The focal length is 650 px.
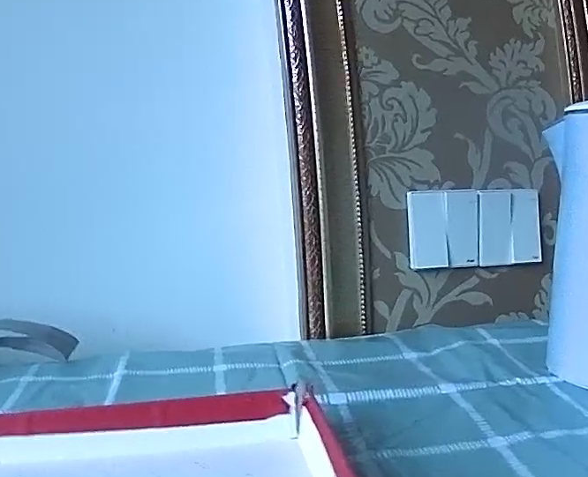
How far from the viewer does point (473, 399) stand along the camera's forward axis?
0.480 meters

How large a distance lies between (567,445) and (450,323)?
38.6 cm

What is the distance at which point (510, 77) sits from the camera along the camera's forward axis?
2.519 ft

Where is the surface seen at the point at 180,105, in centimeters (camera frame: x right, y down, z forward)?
(-13.4, -16.5, 78.9)

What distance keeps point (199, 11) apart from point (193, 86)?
9.9cm

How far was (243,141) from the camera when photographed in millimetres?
802

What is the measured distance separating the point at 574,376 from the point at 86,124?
1.995 ft

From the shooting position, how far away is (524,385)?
0.508 m

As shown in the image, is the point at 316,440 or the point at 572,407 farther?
the point at 572,407

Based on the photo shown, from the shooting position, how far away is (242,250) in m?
0.812

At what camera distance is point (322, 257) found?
732 mm

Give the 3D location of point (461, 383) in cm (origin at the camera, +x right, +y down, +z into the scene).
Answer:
(13.8, 11.3, 51.6)

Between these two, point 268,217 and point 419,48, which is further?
point 268,217

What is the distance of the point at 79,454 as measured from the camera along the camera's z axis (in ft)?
1.271

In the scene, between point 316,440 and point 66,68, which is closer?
point 316,440

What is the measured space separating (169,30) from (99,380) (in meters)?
0.446

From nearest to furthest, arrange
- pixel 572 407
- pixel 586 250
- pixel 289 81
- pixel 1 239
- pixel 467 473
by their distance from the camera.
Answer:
pixel 467 473 → pixel 572 407 → pixel 586 250 → pixel 289 81 → pixel 1 239

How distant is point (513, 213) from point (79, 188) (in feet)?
1.734

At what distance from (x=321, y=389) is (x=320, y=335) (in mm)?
217

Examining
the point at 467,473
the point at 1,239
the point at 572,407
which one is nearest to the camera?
the point at 467,473

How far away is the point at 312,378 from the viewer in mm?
545

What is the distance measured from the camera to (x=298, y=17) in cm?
70.8

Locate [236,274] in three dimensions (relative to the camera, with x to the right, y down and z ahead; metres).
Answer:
(-0.071, 0.045, 0.813)
